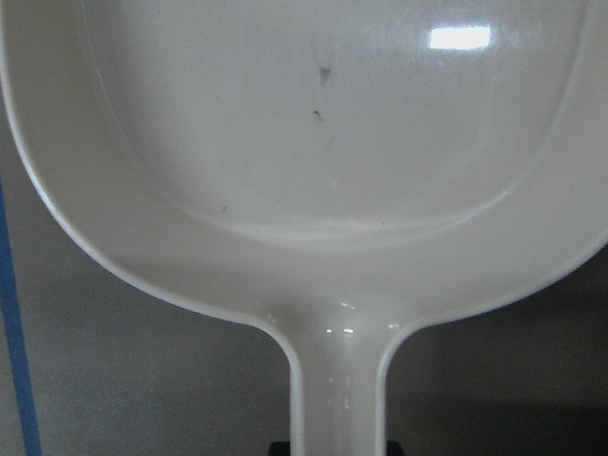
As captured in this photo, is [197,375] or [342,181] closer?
[342,181]

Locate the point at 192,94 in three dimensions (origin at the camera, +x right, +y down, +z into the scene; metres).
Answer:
(-0.046, -0.056, 0.181)

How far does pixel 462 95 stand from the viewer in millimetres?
174

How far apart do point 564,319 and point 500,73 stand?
133mm

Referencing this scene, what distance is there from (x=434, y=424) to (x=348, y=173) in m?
0.158

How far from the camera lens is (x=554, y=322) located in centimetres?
22.7

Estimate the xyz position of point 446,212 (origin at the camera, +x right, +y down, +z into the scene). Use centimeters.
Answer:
(5.7, -0.7, 17.7)

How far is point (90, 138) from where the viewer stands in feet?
0.560

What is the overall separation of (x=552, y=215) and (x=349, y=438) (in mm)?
103

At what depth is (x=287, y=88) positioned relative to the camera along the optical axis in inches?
7.00

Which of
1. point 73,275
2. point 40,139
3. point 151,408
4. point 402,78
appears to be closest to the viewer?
point 40,139

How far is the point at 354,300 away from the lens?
0.514 feet

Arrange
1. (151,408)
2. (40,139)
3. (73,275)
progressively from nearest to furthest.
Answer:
(40,139), (73,275), (151,408)

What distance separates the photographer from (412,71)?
0.173 m

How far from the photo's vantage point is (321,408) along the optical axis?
0.145 metres

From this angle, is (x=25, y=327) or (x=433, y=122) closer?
(x=433, y=122)

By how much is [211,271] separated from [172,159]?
0.177ft

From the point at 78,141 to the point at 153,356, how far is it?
0.427 ft

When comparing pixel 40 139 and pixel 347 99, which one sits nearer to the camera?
pixel 40 139

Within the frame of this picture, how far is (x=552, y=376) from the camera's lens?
9.28 inches

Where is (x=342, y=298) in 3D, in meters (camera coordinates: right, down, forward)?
(0.014, 0.024, 0.158)

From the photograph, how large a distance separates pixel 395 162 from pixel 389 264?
0.042 metres

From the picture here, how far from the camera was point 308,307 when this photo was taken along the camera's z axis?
0.514 feet
